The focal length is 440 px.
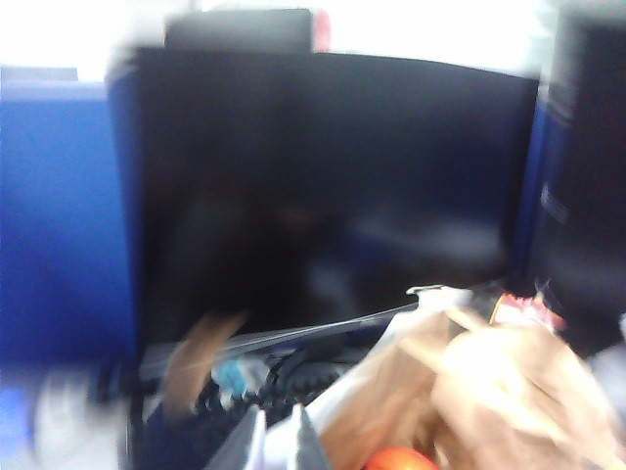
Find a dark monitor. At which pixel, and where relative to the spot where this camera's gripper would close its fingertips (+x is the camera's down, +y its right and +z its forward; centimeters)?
[322, 186], offset (-9.8, 1.0, 43.8)

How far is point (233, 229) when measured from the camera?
494 millimetres

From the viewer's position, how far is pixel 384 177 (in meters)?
0.574

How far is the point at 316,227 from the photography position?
0.547 metres

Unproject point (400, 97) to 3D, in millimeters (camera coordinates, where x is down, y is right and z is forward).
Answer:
(-172, 98, 550)

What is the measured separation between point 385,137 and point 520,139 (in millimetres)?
255

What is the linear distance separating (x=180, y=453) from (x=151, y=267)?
203 mm

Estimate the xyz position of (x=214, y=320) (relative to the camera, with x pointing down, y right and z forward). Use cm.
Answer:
(9.8, -12.4, 51.7)

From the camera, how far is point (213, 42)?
1.416 feet

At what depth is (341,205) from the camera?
555 mm

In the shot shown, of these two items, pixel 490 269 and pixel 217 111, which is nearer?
pixel 217 111

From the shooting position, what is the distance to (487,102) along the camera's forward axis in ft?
2.047

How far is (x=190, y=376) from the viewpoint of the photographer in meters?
0.550

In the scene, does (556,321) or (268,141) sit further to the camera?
(556,321)

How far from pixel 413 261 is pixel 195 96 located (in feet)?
1.227

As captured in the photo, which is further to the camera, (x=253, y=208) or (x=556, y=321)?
(x=556, y=321)

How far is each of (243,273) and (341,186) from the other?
16.0cm

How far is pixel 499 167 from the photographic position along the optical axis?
0.675 m
